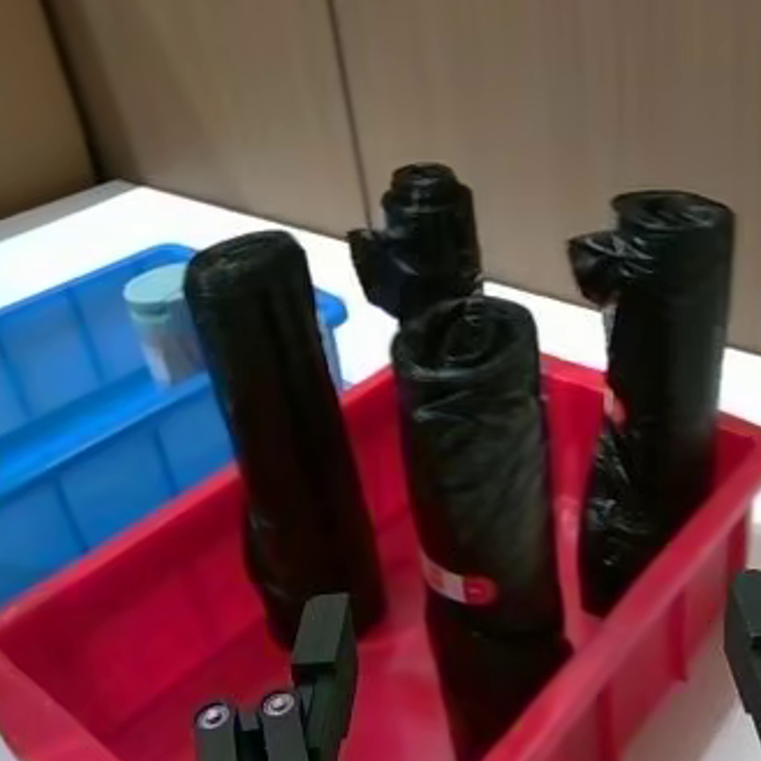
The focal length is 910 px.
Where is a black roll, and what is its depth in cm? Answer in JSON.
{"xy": [248, 287], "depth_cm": 29.5}
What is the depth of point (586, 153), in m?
0.56
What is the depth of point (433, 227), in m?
0.36
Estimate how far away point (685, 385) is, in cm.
31.7
